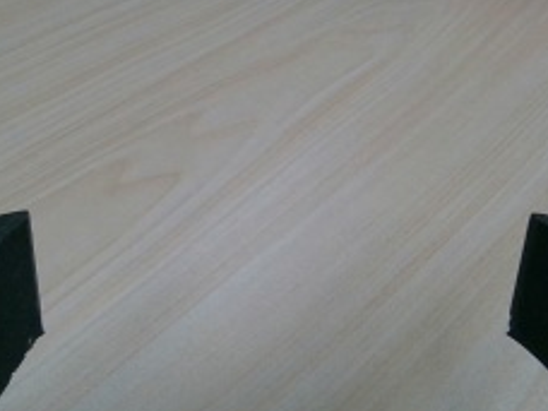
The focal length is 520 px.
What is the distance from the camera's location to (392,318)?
0.16 m

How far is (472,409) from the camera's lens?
5.48 inches

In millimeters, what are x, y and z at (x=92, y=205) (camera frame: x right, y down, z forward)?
(-66, 0, 186)

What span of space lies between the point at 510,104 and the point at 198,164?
0.13 metres

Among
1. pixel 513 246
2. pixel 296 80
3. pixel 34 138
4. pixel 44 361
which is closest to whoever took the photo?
pixel 44 361

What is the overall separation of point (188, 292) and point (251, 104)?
94 mm

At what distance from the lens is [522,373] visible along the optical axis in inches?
5.72

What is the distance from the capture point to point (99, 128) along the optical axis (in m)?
0.21

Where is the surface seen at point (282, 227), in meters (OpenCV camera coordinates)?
(0.002, 0.007, 0.179)

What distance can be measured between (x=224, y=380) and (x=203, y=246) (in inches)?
1.85

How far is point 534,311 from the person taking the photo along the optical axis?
96mm

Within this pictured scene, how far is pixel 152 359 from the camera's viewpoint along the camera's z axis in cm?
14.7

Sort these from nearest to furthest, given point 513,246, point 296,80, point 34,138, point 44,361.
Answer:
point 44,361, point 513,246, point 34,138, point 296,80

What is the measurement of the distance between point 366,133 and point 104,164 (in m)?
0.10

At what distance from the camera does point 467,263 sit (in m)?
0.17

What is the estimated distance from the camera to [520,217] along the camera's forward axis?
181 millimetres

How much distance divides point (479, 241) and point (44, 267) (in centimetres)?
14.3

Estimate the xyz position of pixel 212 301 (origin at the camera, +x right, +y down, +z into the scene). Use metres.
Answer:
(-0.019, 0.029, 0.160)

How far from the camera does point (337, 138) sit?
0.21 meters

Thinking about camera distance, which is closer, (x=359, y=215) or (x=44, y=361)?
(x=44, y=361)

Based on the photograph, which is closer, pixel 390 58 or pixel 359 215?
pixel 359 215

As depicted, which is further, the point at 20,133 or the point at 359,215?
the point at 20,133

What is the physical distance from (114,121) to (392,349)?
14.3 centimetres
